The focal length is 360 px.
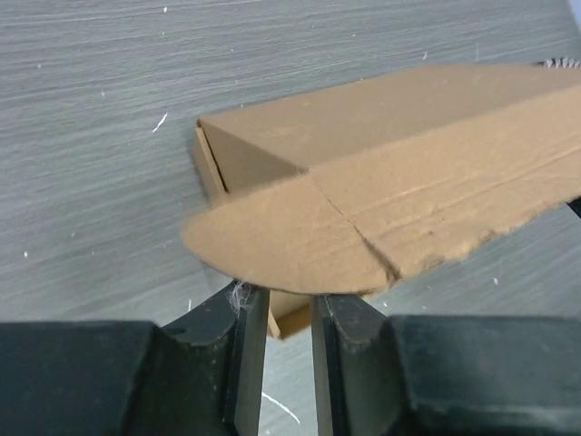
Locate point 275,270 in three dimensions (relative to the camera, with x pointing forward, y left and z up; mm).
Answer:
(114, 5, -16)

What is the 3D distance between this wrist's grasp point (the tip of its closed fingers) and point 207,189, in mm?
206

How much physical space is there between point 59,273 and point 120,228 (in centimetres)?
5.9

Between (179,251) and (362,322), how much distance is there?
27.1cm

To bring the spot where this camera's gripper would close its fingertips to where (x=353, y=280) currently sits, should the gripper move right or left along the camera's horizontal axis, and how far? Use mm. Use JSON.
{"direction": "right", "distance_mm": 21}

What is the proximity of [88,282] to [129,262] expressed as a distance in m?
0.036

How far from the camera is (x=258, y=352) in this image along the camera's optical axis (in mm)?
103

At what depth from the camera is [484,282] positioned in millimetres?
423

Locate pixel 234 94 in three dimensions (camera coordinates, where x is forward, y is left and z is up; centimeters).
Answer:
(36.7, 5.8, 13.0)

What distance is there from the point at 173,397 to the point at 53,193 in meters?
0.322

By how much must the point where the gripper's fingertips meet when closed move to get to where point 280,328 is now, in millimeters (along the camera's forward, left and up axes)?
(152, 6, -75)

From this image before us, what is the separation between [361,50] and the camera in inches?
16.76

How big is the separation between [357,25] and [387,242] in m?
0.397

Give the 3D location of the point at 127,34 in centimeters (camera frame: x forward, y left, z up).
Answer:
(34.2, 15.9, 18.0)

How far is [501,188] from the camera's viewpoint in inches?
5.59

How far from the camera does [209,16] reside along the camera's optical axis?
0.372 metres

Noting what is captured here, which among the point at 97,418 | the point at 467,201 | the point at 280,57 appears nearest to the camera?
the point at 97,418

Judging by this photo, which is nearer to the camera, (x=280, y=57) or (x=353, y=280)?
(x=353, y=280)

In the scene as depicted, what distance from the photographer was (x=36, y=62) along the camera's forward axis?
1.028 ft

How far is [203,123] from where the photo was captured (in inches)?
11.74

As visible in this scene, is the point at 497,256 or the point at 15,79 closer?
the point at 15,79

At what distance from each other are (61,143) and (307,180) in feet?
0.878

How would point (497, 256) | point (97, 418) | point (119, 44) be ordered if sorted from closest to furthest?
point (97, 418)
point (119, 44)
point (497, 256)

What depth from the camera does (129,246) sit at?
0.312 metres

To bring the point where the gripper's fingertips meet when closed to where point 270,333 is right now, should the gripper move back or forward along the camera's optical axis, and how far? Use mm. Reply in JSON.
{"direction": "forward", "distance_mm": 126}

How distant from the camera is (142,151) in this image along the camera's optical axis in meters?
0.329

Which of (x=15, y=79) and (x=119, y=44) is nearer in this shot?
(x=15, y=79)
